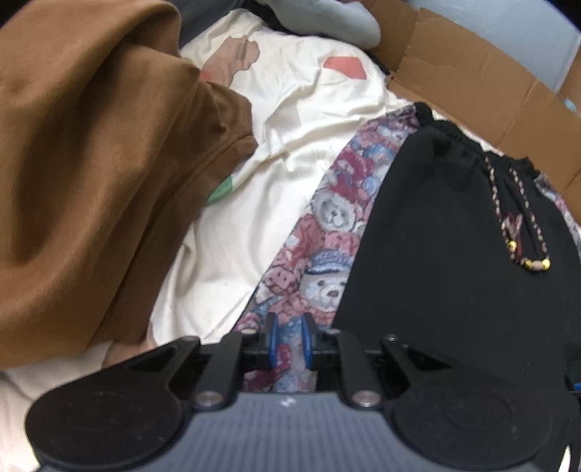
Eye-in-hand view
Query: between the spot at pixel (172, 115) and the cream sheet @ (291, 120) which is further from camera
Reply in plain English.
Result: The cream sheet @ (291, 120) lies farther out.
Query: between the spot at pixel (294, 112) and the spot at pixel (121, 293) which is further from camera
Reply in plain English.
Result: The spot at pixel (294, 112) lies farther out.
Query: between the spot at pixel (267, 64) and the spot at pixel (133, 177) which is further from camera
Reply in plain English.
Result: The spot at pixel (267, 64) lies farther out.
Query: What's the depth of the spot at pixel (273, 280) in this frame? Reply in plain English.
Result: I'd say 176 mm.
